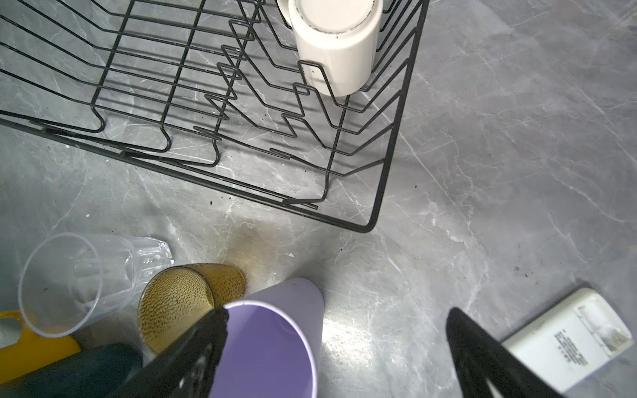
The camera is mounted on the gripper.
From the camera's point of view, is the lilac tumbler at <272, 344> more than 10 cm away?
yes
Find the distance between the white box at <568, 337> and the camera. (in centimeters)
21.8 cm from the camera.
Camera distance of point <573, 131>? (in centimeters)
The depth is 26.0 cm.
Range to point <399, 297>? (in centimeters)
It's 25.3 cm away.
